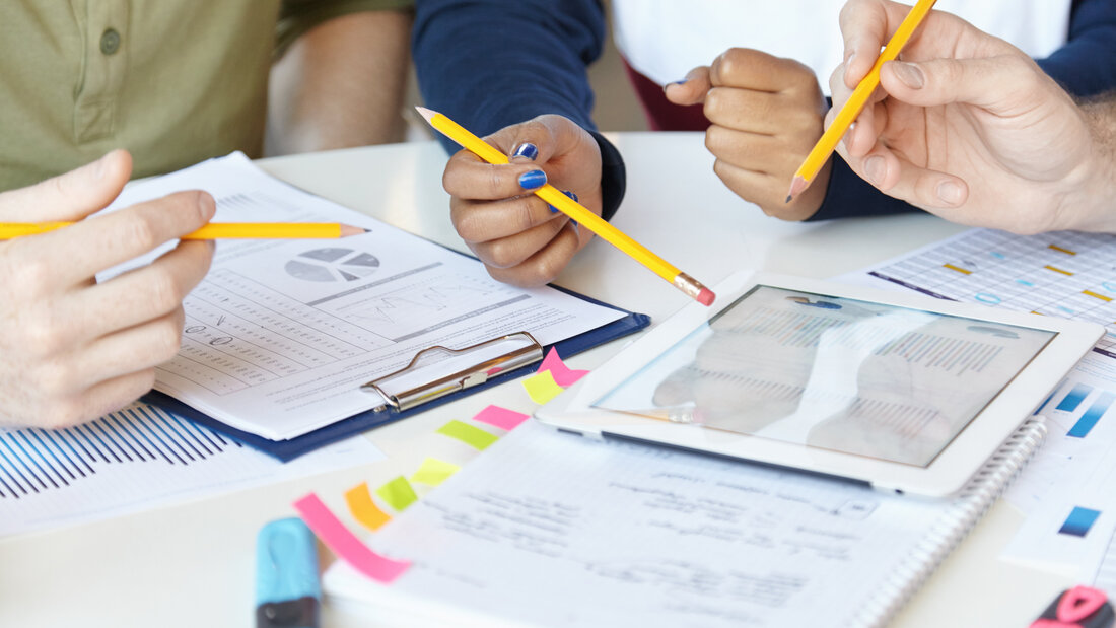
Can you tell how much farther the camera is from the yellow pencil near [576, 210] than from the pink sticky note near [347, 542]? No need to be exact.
Approx. 7in
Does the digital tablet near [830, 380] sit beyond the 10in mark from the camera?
Yes
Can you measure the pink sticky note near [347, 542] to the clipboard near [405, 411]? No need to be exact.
Approx. 5in
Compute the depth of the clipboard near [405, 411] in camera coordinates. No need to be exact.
Approx. 28in
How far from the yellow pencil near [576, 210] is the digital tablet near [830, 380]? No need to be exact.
Approx. 7in
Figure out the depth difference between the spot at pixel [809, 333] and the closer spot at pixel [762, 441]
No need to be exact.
Approx. 4in
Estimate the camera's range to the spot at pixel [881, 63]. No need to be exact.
Approx. 32in
